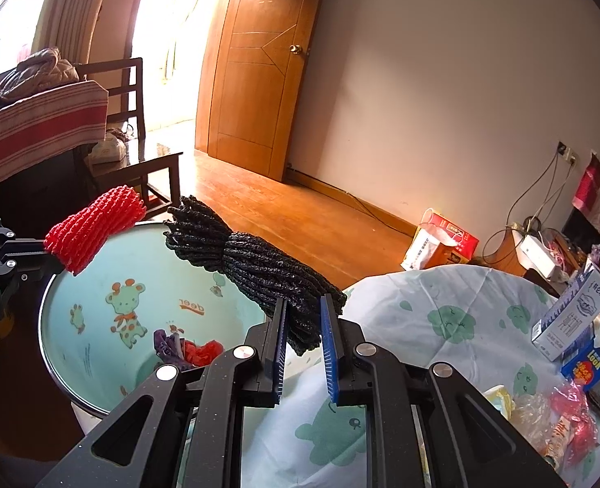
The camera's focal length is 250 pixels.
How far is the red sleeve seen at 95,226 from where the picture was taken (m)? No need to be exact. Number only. 0.14
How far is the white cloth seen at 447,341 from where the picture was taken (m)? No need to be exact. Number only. 0.19
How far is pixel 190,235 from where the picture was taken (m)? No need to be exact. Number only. 0.15
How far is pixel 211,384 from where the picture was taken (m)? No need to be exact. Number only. 0.06
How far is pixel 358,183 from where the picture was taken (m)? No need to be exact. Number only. 1.66
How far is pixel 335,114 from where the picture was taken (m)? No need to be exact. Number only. 1.51
